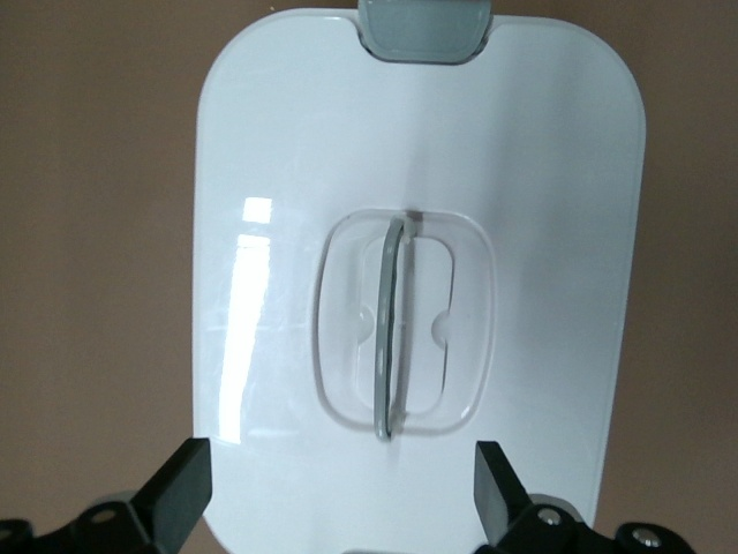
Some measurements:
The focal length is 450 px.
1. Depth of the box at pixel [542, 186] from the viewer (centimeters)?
roughly 23.0 cm
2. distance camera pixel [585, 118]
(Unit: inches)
roughly 8.9 in
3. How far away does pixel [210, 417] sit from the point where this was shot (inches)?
roughly 11.0 in
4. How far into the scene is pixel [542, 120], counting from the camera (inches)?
roughly 8.9 in
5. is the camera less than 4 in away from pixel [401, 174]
nope
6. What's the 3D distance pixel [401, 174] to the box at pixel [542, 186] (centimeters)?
roughly 7.3 cm
